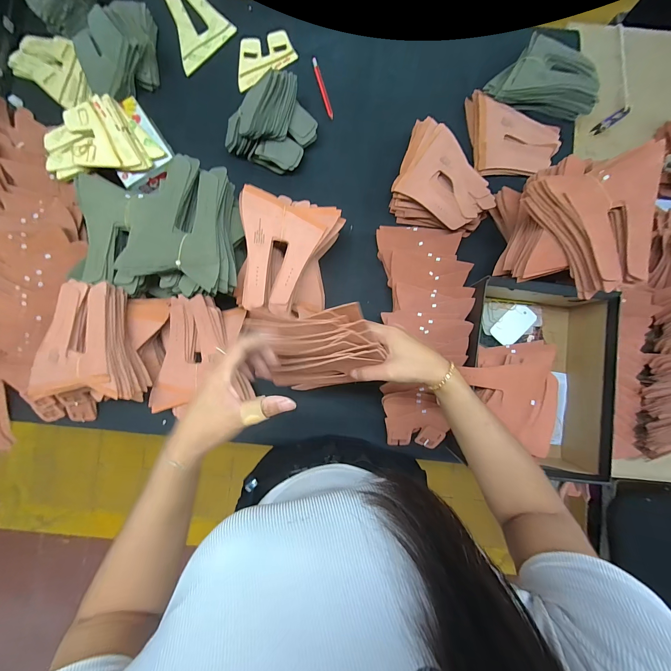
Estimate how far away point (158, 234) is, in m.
0.47
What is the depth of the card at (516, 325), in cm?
62.0
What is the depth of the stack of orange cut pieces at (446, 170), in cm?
61.2
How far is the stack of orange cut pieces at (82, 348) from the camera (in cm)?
52.1
